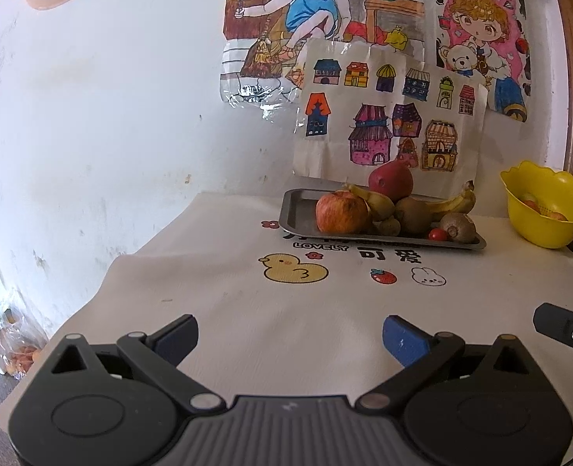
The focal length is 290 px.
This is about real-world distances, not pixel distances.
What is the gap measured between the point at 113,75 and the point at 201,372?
59.3 cm

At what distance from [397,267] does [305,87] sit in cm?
34.7

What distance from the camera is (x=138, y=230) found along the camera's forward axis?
0.576m

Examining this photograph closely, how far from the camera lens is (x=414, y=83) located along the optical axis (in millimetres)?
446

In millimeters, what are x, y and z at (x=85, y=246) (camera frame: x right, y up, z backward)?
(-507, -27, -597)

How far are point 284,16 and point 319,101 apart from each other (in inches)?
7.10

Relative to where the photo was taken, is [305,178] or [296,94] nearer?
[296,94]

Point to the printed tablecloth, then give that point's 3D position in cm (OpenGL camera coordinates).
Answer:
[327, 309], at (3.4, -6.4, -23.5)

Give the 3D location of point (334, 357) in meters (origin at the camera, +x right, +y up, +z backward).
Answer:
(0.033, -0.085, -0.183)

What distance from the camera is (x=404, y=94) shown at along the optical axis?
1.476ft

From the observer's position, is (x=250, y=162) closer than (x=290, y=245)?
No

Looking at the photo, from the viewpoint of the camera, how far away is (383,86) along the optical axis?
451 mm

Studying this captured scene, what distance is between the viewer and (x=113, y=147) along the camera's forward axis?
0.510 meters

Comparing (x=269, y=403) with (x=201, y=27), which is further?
(x=201, y=27)

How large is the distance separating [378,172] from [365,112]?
14.2 cm

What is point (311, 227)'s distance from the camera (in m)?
0.404

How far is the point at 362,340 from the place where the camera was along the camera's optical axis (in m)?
0.198

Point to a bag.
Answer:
(13, 340)

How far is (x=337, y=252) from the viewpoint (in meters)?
0.337
